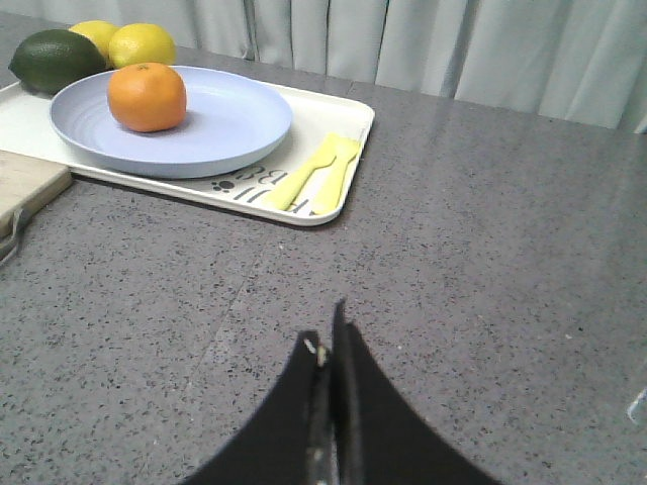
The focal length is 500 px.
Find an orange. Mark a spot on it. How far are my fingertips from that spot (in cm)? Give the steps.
Where the fingertips would meet: pixel (333, 367), depth: about 11.7 cm
Orange: pixel (147, 91), depth: about 45.5 cm
Forward = object depth - fingertip depth = 45.5 - 11.7 = 33.8 cm
Right of the fingertips: about -16.0 cm
Down from the fingertips: about -15.9 cm
Distance = sqrt(forward^2 + right^2 + down^2) = sqrt(33.8^2 + (-16.0)^2 + (-15.9)^2) = 40.6 cm
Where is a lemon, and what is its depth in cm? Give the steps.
Position in the image: (137, 42)
Opposite edges: (109, 47), (172, 42)
Apparent size = sqrt((172 - 109)^2 + (47 - 42)^2) = 63 px
Real size: about 7.0 cm
Depth = focal length * real size / apparent size = 500 * 7.0 / 63 = 55.6 cm
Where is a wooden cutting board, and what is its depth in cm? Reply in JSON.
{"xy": [32, 181], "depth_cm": 38.6}
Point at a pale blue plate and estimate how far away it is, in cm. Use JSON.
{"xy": [239, 118], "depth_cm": 55.4}
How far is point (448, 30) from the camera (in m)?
0.638
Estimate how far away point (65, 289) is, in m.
0.322
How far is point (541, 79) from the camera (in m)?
0.653
